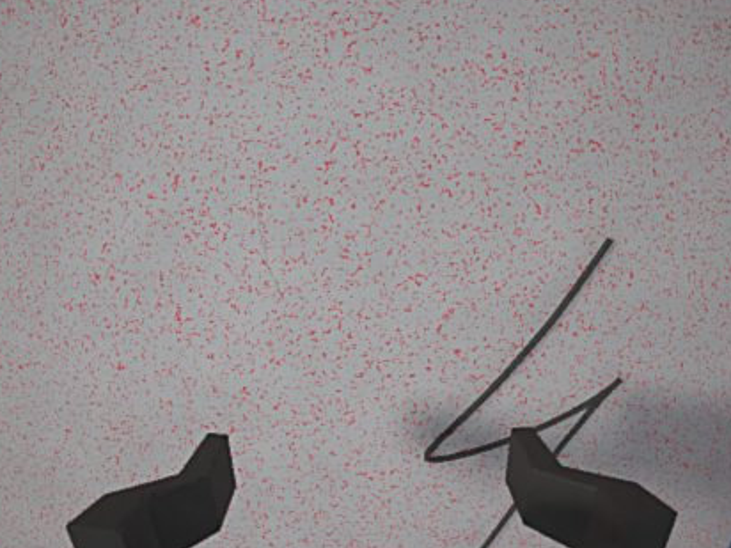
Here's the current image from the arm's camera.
Along the viewing direction, how far away is the point at (x=401, y=144)? Give it in millimeters. Digits only.
Answer:
173
How far off is the point at (x=47, y=334) from whoever took this picture? Give it in millimeters. Digits only.
Answer:
186
The point at (x=534, y=87) is how far from the point at (x=401, y=144)? Give it in millimeters. Digits only.
Answer:
54
